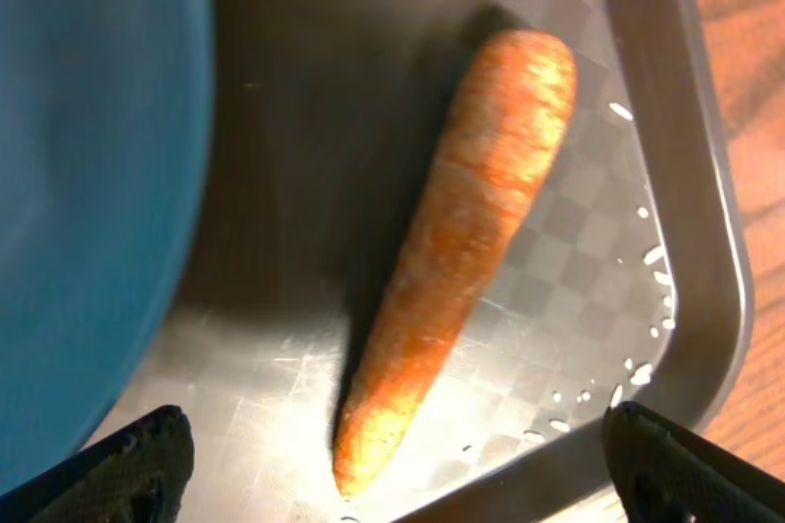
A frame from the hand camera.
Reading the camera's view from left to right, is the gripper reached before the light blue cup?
No
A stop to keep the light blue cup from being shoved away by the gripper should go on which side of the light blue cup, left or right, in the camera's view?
Left
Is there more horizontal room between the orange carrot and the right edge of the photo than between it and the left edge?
No
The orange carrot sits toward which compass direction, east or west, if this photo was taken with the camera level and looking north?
East
